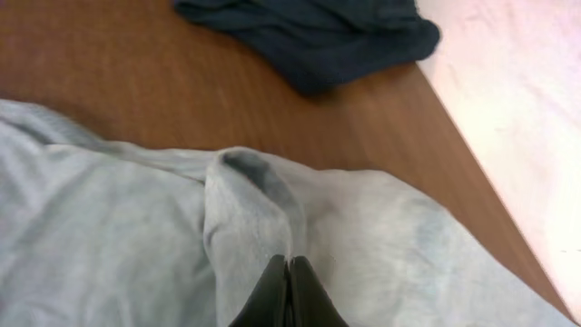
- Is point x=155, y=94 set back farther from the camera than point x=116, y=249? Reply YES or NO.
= YES
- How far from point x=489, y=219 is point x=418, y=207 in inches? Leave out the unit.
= 4.2
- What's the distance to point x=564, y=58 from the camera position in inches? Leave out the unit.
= 9.4
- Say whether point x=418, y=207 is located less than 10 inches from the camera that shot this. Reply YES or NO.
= YES
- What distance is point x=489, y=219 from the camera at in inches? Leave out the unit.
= 10.2
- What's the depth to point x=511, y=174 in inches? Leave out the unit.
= 10.9
